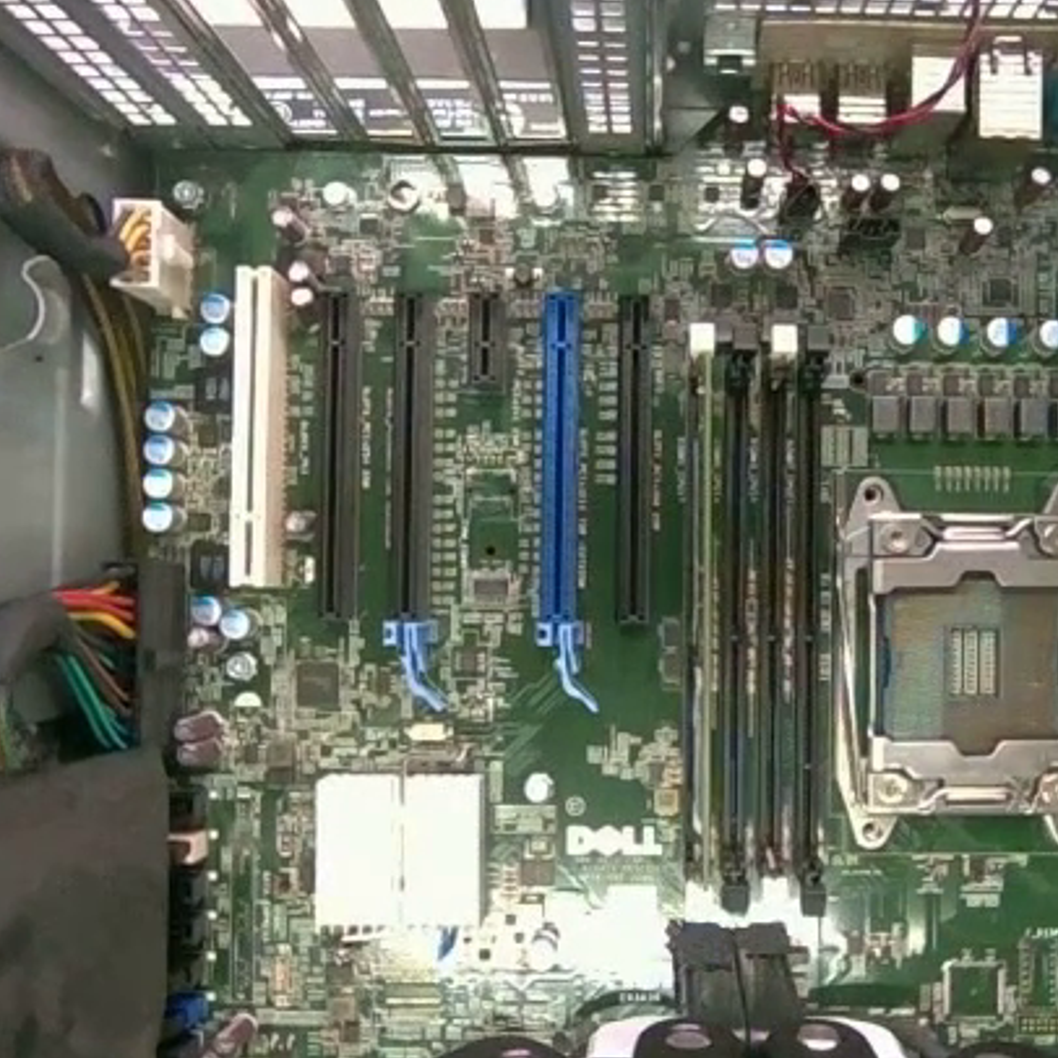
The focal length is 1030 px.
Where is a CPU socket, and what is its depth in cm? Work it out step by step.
Location: (975, 694)
Opposite edges: (978, 514), (978, 814)
Size in the image = 814 - 514 = 300 px
Physical size ~ 8.3 cm
Distance = focal length * physical size / size in the image = 1030 * 8.3 / 300 = 28.5 cm
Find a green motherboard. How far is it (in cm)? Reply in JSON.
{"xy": [574, 678], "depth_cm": 28.3}
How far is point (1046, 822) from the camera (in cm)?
28.9
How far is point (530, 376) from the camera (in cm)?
28.8
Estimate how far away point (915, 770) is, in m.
0.283
